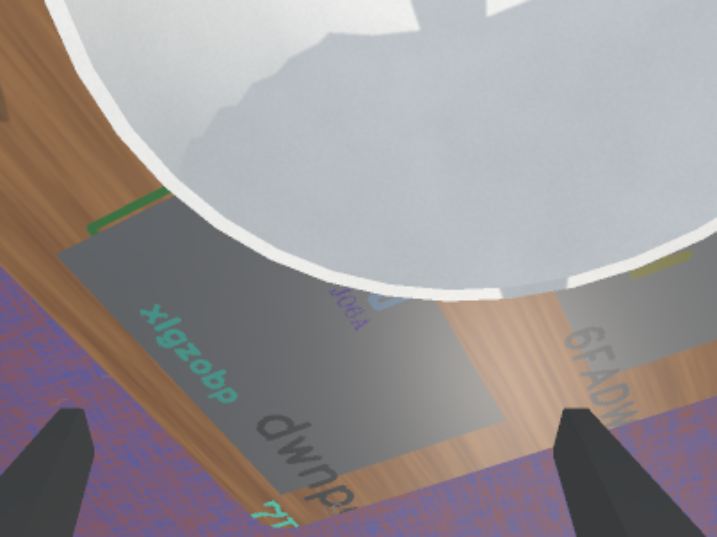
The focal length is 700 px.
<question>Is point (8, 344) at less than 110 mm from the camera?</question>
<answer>No</answer>
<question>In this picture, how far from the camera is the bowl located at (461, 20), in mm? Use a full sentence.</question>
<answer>The picture puts the bowl located at (461, 20) at a depth of 148 mm.</answer>
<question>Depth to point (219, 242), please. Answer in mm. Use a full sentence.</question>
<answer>The z-distance from the camera to point (219, 242) is 184 mm.</answer>
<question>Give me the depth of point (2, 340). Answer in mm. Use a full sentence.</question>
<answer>As far as I can tell, point (2, 340) is 204 mm from the camera.</answer>
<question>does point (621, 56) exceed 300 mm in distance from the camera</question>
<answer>No</answer>
